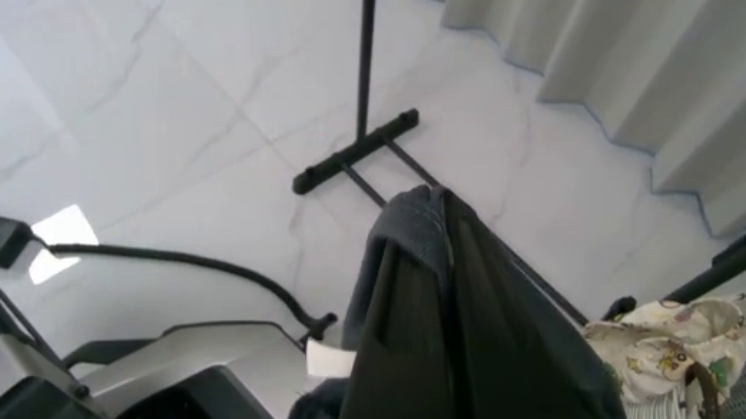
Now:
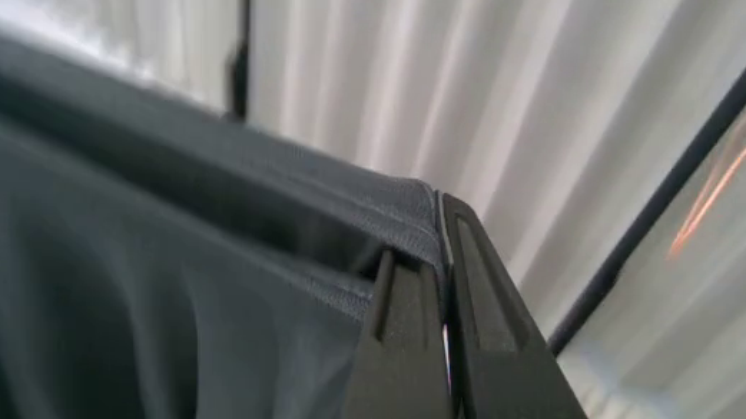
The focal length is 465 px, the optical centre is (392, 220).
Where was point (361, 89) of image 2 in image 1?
out of view
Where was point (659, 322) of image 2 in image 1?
out of view
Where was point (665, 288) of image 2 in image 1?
out of view
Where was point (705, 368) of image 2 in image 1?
out of view
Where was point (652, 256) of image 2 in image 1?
out of view
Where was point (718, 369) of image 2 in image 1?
out of view
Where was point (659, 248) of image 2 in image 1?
out of view
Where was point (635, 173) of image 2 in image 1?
out of view
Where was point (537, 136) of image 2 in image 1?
out of view
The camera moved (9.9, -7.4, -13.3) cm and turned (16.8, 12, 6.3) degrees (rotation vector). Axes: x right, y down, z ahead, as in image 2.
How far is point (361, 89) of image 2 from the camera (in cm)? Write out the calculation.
Match in image 1: out of view, so can't triangulate
Depth ≈ 152.6 cm
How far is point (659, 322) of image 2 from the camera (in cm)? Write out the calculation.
Match in image 1: out of view, so can't triangulate
Depth ≈ 122.7 cm
